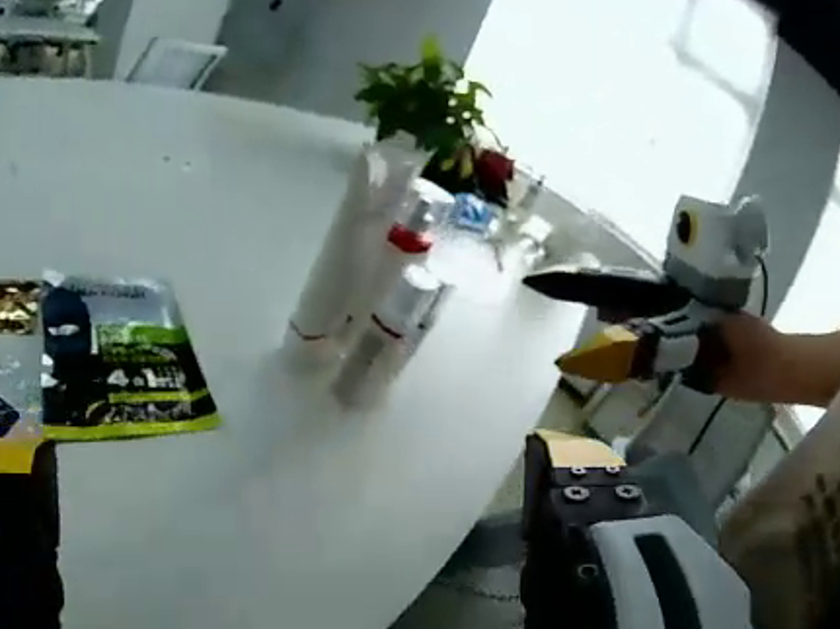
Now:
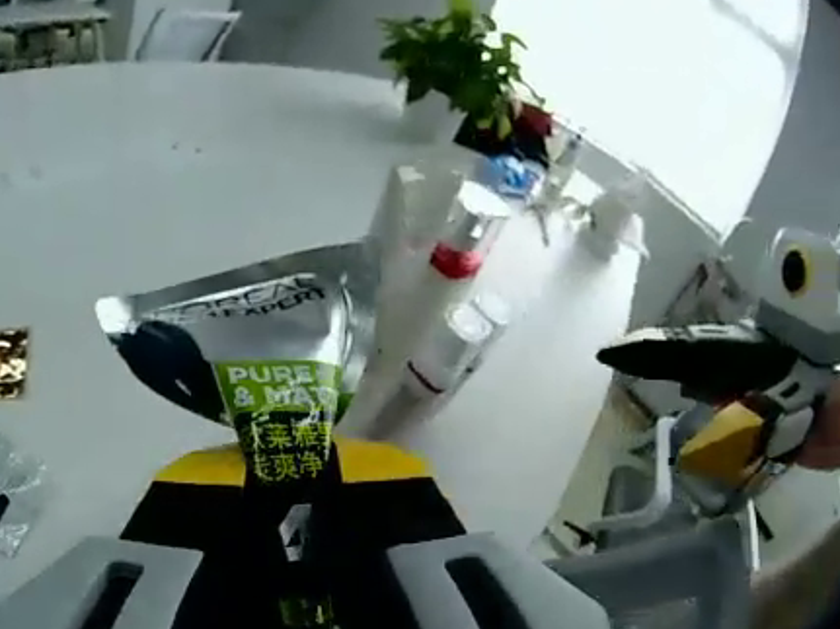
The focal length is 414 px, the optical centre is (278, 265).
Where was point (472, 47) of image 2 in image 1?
[440, 93]
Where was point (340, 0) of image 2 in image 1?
[320, 46]
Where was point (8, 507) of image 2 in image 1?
[17, 422]
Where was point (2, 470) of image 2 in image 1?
[15, 390]
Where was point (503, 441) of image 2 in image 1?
[456, 412]
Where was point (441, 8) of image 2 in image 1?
[414, 57]
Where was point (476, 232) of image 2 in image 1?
[428, 217]
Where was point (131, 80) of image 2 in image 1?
[121, 97]
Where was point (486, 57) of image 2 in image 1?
[452, 102]
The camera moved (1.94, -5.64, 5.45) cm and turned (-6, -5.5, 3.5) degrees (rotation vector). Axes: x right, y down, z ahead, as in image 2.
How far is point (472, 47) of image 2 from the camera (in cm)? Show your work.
Match in image 1: (440, 93)
Lens distortion: too large to triangulate
Estimated depth: about 74.8 cm
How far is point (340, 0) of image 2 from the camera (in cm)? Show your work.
Match in image 1: (320, 46)
Lens distortion: too large to triangulate
Estimated depth: about 235.4 cm
